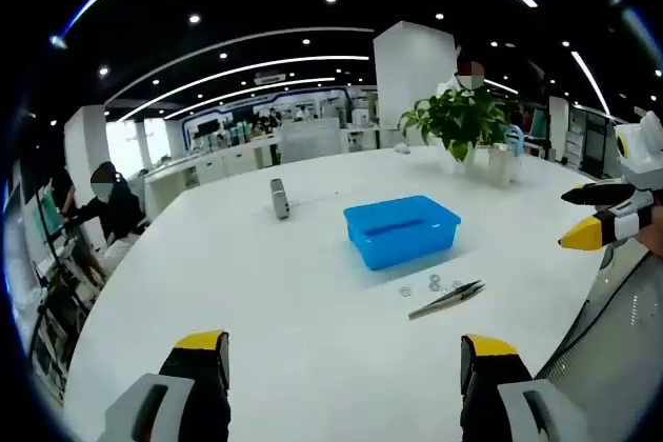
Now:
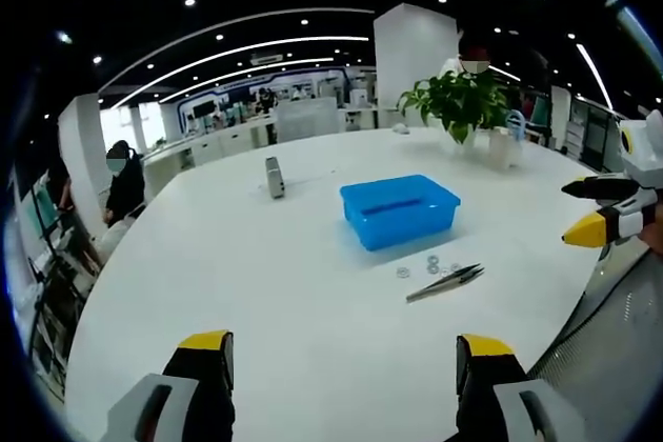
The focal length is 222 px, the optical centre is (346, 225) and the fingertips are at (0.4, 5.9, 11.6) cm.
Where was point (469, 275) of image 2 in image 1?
[470, 291]
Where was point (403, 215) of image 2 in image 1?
[406, 235]
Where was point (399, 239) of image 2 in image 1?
[401, 258]
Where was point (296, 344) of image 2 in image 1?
[299, 359]
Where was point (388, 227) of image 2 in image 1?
[391, 247]
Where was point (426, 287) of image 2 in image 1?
[428, 305]
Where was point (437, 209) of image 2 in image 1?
[438, 229]
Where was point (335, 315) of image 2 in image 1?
[338, 332]
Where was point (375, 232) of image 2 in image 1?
[378, 252]
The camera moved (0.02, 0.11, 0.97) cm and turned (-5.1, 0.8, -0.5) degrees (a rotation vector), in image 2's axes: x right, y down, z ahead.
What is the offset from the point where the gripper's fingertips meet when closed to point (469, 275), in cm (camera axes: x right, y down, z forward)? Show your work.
Match in image 1: (470, 291)
Lens distortion: too large to triangulate
Depth: about 25.9 cm
Right of the camera: about 16.5 cm
Down from the camera: about 6.6 cm
Offset = (right, down, depth) - fingertips = (16.5, 6.6, 25.9) - (0.4, 5.9, 11.6) = (16.1, 0.7, 14.3) cm
Between the fingers? no
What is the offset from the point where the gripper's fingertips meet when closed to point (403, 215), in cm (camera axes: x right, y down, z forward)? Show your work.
Match in image 1: (406, 235)
Lens distortion: small
Corrected for the turn = (406, 235) rotated by (5.1, -0.8, 0.5) degrees = (403, 216)
Disparity in y = 216 - 215 = 1 px, too small to triangulate
Depth: about 29.4 cm
Right of the camera: about 7.7 cm
Down from the camera: about -1.5 cm
Offset = (right, down, depth) - fingertips = (7.7, -1.5, 29.4) - (0.4, 5.9, 11.6) = (7.3, -7.4, 17.8) cm
Between the fingers? no
